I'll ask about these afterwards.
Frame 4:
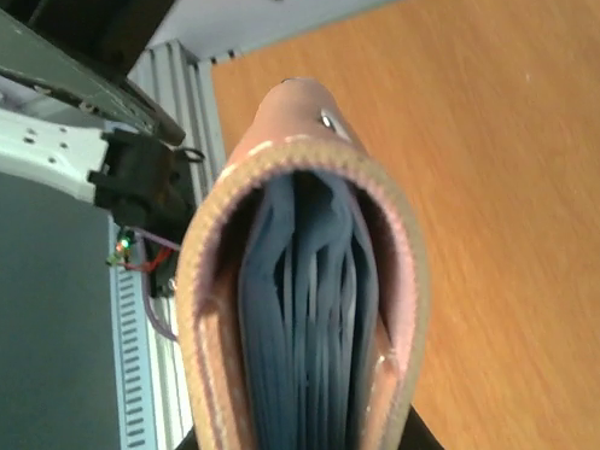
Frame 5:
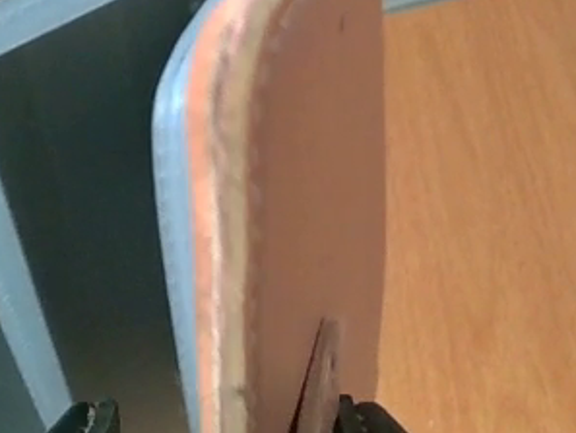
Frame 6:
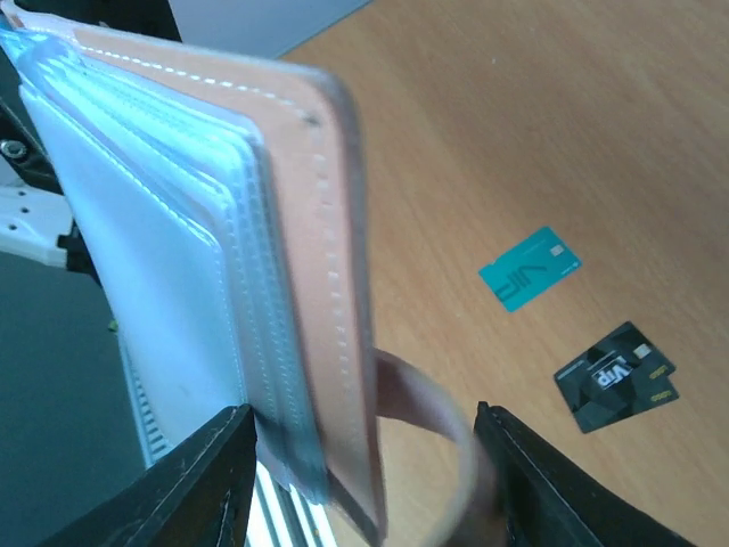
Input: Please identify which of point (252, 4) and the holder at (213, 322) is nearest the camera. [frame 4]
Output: the holder at (213, 322)
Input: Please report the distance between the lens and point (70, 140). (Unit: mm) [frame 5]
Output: about 84 mm
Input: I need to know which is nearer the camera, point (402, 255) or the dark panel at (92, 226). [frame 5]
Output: the dark panel at (92, 226)
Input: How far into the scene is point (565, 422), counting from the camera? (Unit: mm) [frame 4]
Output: about 421 mm
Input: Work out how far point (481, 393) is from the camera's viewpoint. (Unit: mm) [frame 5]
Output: about 501 mm
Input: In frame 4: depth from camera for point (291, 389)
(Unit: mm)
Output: about 66 mm
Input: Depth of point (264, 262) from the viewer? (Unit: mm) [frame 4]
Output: about 65 mm
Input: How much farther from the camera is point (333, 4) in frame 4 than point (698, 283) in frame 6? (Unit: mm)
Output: 332 mm
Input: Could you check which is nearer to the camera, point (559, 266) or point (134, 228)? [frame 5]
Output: point (134, 228)
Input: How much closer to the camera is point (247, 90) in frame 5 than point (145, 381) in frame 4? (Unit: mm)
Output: 464 mm
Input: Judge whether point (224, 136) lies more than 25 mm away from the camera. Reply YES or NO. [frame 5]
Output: YES
